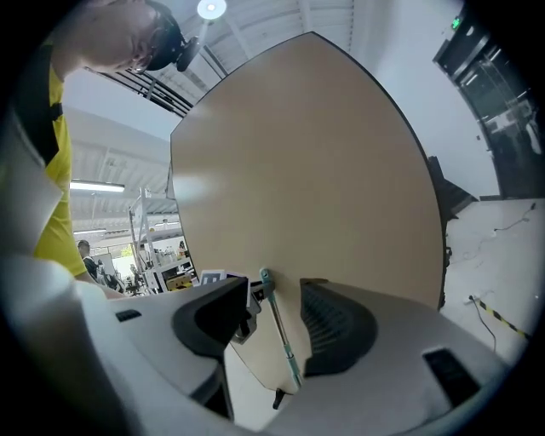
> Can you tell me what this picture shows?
A fisheye view from a gripper with black-tipped jaws near a thin teal item over a large tan tabletop, with a person in a yellow and black top at the left and a bright white workspace behind.
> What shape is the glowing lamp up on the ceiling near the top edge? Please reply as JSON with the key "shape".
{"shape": "round"}
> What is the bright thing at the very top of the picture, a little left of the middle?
A round ceiling light
> Please report the distance between the lens and pixel [183, 150]. Answer in millimeters. Tell me briefly.
490mm, roughly.
> does the camera sit more than 150mm from pixel [273, 106]
yep
